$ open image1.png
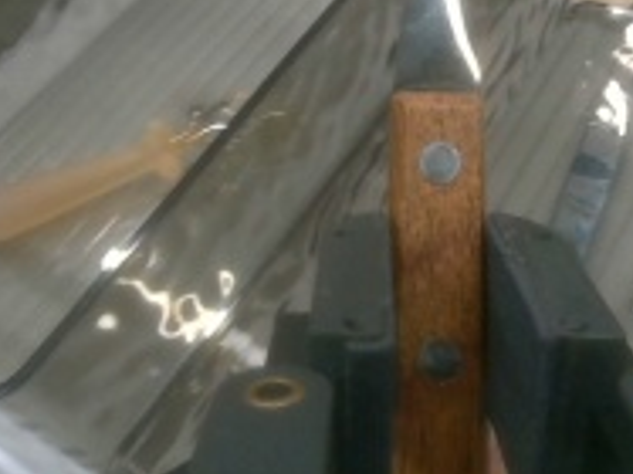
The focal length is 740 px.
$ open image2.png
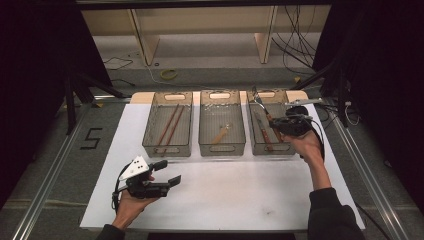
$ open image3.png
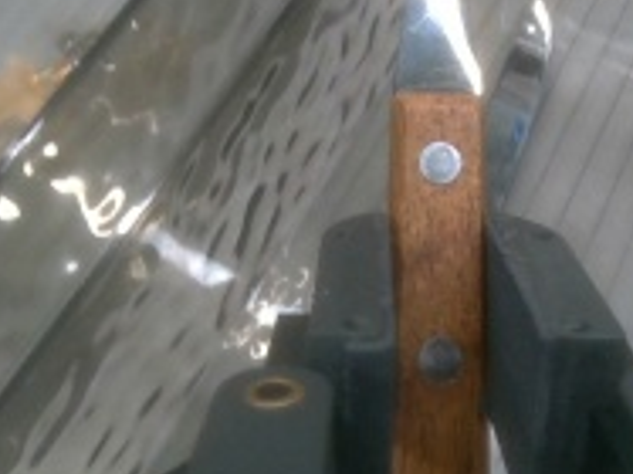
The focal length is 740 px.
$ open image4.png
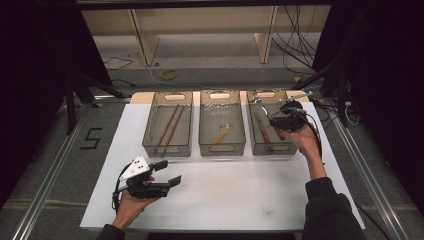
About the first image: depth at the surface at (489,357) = 3.6 in
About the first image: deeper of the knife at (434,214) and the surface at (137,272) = the surface at (137,272)
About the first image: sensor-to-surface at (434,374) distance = 3.6 in
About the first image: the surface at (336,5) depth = 8.4 in
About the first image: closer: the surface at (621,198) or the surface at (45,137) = the surface at (621,198)
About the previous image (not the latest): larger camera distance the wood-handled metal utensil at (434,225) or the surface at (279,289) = the surface at (279,289)
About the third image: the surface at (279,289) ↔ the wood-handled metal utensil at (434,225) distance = 4.9 in
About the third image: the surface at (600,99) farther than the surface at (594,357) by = 6.1 in
